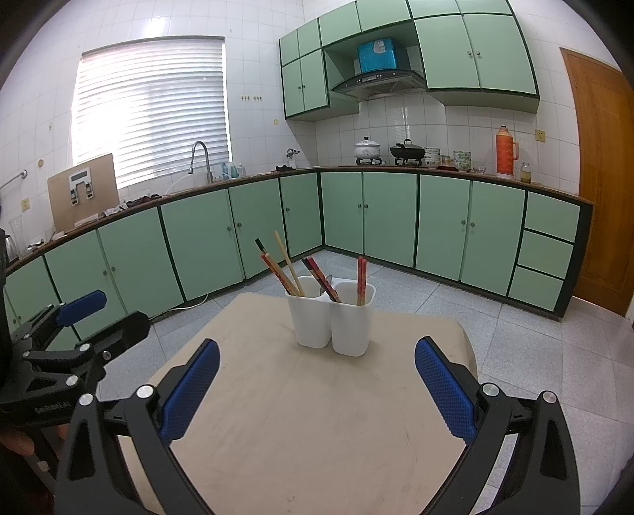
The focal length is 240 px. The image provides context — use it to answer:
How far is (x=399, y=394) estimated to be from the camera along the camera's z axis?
1.085ft

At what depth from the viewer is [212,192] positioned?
140.8 centimetres

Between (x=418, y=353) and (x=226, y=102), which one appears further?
(x=226, y=102)

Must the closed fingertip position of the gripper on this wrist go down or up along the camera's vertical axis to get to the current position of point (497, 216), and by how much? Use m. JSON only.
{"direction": "up", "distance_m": 0.344}

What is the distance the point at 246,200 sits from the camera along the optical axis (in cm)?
159.9

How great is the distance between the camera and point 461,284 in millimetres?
1449

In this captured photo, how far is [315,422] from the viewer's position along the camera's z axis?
30.2 centimetres

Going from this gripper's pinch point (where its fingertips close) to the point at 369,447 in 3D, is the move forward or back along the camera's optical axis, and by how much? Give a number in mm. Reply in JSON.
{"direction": "forward", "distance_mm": 125}

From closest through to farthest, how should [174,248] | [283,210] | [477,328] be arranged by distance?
[477,328] < [174,248] < [283,210]

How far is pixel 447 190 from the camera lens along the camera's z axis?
1.298 metres

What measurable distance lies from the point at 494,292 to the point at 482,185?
2.238 feet

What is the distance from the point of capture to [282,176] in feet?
5.858

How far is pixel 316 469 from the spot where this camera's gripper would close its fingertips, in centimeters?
23.8

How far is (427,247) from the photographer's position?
1.552m

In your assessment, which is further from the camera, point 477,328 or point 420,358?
point 477,328

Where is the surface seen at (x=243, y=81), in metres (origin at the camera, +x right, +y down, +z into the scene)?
(-0.711, -1.803, 1.728)

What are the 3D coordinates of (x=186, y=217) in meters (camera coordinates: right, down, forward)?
(-0.824, -0.326, 1.345)

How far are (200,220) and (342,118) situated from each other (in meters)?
1.813

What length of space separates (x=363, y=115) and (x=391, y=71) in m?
0.800

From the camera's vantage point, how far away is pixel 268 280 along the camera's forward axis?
5.990 ft

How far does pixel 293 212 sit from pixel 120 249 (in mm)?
1339

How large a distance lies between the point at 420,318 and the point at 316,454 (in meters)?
0.363

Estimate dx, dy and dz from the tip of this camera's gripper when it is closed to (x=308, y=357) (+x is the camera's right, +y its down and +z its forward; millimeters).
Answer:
(-17, 125, 297)

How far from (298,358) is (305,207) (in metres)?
1.760

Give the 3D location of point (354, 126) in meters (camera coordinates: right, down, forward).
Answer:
(0.372, -1.457, 2.155)

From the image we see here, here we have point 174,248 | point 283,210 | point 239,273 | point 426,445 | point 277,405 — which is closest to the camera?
point 426,445

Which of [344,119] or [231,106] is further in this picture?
[344,119]
